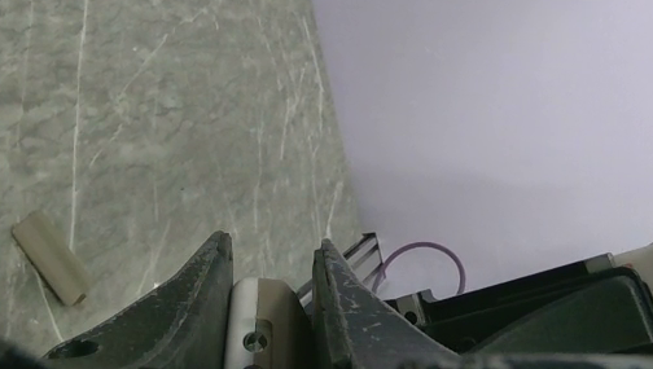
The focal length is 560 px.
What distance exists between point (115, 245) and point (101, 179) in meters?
0.046

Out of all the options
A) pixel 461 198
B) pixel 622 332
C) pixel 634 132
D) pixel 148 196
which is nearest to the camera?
pixel 622 332

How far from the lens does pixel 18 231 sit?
30.4 cm

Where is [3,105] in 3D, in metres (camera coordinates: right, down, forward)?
(-0.185, -0.045, 0.309)

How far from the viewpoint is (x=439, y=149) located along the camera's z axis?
766mm

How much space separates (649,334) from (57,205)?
1.012ft

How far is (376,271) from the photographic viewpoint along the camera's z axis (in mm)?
811

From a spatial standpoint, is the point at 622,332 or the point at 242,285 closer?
the point at 242,285

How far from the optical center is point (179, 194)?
1.449ft

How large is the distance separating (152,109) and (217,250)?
1.065 feet

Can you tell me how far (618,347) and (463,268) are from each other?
0.609 meters

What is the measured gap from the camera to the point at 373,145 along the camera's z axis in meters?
0.800

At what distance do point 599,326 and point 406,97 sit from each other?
24.00 inches

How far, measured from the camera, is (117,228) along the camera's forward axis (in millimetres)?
374

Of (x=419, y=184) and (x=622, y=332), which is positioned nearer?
(x=622, y=332)

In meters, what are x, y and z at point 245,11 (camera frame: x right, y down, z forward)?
(-0.087, -0.185, 0.590)

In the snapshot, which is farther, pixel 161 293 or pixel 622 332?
pixel 622 332

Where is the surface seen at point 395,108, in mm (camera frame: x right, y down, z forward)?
(95, -106, 780)

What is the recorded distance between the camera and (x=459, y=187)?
2.512 ft

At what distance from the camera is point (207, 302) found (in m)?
0.099

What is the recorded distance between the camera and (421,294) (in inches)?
9.73

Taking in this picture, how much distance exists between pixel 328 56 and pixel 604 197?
0.406 m

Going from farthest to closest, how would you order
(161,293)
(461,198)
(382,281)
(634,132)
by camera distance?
(382,281), (461,198), (634,132), (161,293)
